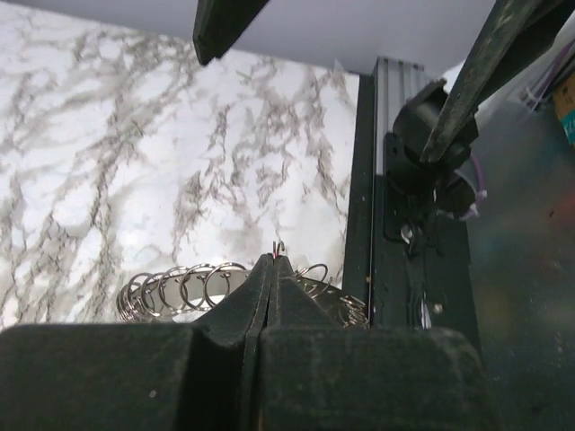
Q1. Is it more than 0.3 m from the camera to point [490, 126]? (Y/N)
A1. Y.

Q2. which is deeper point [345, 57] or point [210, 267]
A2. Point [345, 57].

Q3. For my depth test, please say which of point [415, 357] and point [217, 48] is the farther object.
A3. Point [217, 48].

